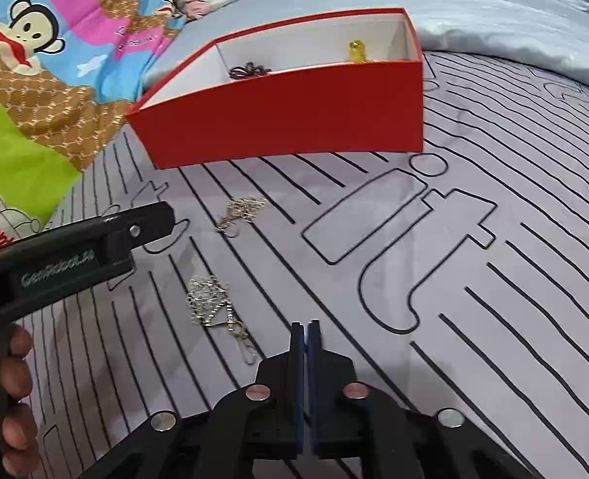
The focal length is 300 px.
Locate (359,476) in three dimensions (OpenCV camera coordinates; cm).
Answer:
(2.6, 9.4, 9.2)

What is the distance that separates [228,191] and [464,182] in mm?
157

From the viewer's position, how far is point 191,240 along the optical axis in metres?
0.192

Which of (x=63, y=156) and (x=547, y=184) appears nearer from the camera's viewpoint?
(x=547, y=184)

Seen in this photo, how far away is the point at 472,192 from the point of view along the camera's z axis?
154mm

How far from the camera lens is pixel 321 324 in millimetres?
136

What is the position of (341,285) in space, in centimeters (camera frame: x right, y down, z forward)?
(2.3, 2.2, 14.5)

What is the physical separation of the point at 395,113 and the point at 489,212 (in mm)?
80

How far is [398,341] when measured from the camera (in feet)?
0.398

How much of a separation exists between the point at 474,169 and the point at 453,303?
0.307 feet

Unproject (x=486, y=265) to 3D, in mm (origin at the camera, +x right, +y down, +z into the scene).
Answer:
(94, 12, 127)

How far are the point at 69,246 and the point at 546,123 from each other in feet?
1.019

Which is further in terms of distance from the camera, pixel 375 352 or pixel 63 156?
pixel 63 156

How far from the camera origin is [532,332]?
0.101 metres

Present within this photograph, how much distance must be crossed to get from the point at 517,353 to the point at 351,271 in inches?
3.57

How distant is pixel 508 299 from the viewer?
114 millimetres

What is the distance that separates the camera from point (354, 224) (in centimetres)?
16.3

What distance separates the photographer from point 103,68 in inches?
16.48

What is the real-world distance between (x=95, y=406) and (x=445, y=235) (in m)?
0.230

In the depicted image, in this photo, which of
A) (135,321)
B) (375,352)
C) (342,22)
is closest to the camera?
(375,352)

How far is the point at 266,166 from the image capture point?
21.3 cm

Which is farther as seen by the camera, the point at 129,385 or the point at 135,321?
the point at 135,321

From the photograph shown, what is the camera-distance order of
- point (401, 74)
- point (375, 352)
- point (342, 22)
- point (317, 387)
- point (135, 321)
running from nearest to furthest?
point (317, 387) < point (375, 352) < point (401, 74) < point (135, 321) < point (342, 22)
